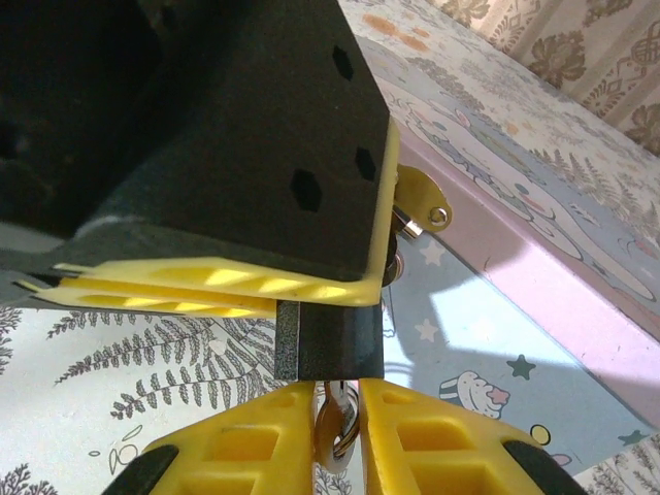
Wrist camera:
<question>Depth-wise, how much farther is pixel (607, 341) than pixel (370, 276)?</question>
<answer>approximately 0.027 m</answer>
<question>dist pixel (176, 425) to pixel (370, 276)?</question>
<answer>approximately 0.115 m</answer>
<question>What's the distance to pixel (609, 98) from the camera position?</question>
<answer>approximately 0.474 m</answer>
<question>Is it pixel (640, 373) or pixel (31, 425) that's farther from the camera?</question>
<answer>pixel (31, 425)</answer>
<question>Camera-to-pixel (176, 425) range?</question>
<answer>approximately 0.141 m</answer>
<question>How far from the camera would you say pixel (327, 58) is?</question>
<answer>approximately 0.061 m</answer>
